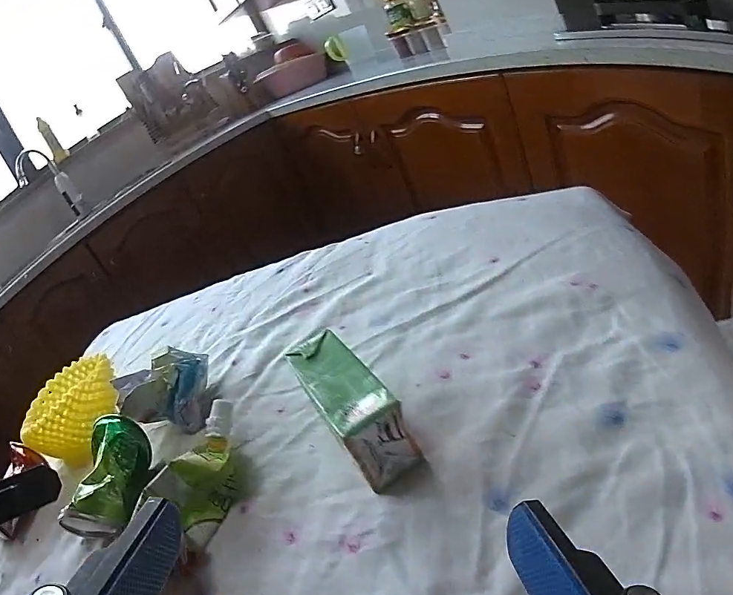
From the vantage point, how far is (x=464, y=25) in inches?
39.96

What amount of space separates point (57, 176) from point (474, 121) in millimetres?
1418

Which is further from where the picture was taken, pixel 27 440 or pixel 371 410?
pixel 27 440

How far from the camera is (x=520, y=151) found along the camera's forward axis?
800 mm

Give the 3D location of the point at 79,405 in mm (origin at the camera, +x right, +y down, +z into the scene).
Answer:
(-245, 83, 327)

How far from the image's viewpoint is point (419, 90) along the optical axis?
898 mm

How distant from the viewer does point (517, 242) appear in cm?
34.9

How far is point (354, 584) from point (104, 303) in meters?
1.293

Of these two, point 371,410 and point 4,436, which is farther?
point 4,436

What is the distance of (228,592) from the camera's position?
18.8cm

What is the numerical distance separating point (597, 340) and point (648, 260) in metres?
0.089

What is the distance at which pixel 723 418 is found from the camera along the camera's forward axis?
0.166m

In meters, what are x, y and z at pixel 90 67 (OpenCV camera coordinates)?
(-1.140, -1.060, 1.536)

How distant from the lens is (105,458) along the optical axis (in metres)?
0.246

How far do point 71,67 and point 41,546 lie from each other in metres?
1.990

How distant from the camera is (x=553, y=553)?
81mm

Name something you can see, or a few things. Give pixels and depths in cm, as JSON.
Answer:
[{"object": "counter", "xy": [480, 388], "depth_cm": 24.7}]

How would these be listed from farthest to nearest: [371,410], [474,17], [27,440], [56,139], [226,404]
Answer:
1. [56,139]
2. [474,17]
3. [27,440]
4. [226,404]
5. [371,410]
